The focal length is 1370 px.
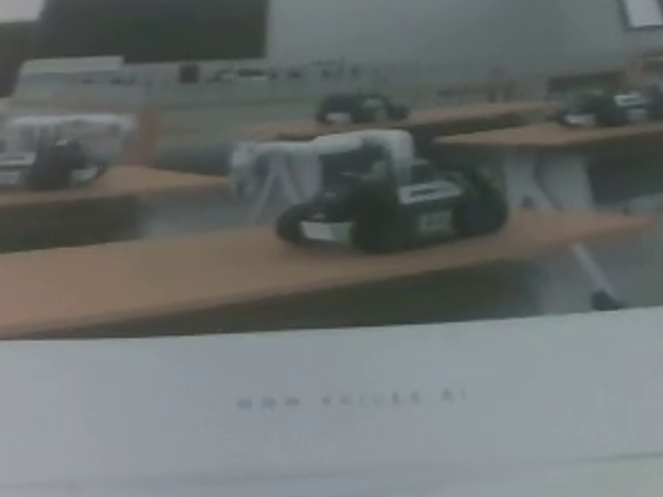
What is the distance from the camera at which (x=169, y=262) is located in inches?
14.76

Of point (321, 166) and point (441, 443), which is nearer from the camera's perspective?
point (441, 443)

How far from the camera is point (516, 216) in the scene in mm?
379

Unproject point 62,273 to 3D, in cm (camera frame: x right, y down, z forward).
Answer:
(-7.3, 0.7, 37.7)

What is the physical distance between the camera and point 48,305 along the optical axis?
1.201ft

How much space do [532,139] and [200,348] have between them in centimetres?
12.6

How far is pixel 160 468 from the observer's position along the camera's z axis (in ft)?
1.032

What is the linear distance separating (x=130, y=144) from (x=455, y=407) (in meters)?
0.153

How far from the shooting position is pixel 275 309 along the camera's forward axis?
0.356 m

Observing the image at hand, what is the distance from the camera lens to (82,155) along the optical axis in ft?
1.379

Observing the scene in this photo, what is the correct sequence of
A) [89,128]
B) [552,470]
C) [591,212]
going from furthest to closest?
[89,128]
[591,212]
[552,470]

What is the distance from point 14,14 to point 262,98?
0.117 m

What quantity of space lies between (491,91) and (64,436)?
0.595ft

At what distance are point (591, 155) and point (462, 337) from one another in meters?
0.088

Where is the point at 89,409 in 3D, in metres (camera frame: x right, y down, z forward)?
(-0.058, 0.039, 0.332)

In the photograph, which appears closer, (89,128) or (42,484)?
(42,484)

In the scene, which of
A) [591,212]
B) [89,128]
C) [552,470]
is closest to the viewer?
[552,470]

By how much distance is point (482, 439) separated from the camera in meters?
0.312

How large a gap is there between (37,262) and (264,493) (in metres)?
0.113

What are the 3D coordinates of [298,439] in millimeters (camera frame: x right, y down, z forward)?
(-8, 45, 318)

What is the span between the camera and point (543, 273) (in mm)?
358

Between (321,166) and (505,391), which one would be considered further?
(321,166)

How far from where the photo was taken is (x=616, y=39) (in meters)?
0.451
